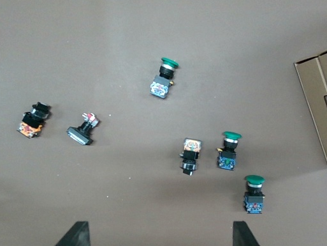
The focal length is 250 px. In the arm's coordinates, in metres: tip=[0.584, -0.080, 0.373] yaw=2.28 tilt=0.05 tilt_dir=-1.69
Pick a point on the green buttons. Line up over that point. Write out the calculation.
Green buttons: pixel (225, 153)
Spot straight below the gripper: (174, 153)
Gap right in the picture ≈ 0.106 m
Gap up in the picture ≈ 0.004 m
Picture right, in the arm's axes = (cos(yaw), sin(yaw)) = (cos(2.28), sin(2.28)) = (-0.651, 0.759)
Picture up, in the arm's axes = (-sin(yaw), cos(yaw)) = (-0.759, -0.651)
Move = gap right * picture right + gap up * picture up = 0.106 * (-0.651, 0.759) + 0.004 * (-0.759, -0.651) = (-0.072, 0.078) m
Goal = tip + move = (0.584, -0.080) + (-0.072, 0.078) = (0.512, -0.002) m
Length of the move = sqrt((-0.072)^2 + 0.078^2) = 0.106 m
Lined up before the move (within 0.02 m)? 0.106 >= 0.02, so no
